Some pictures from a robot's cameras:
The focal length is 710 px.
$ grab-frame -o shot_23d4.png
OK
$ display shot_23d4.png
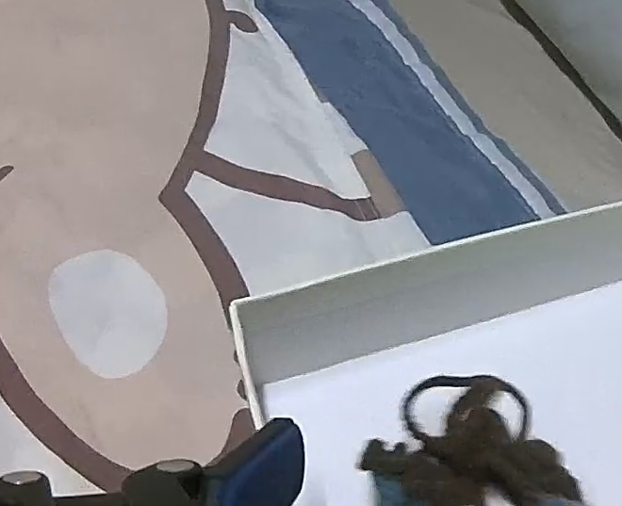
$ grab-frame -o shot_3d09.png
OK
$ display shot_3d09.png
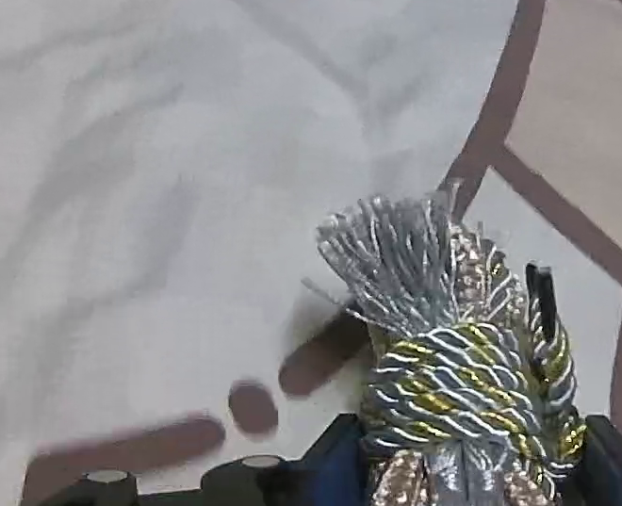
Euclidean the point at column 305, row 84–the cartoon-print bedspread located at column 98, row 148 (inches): 3
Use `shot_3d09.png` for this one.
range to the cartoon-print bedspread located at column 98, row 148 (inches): 9
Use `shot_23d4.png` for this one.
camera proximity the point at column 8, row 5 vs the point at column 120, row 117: point at column 120, row 117
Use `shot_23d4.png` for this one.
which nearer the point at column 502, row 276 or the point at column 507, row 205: point at column 502, row 276
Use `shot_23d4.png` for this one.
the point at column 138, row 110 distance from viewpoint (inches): 13
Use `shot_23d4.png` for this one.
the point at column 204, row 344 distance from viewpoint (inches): 10
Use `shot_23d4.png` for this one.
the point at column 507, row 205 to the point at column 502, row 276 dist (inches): 3
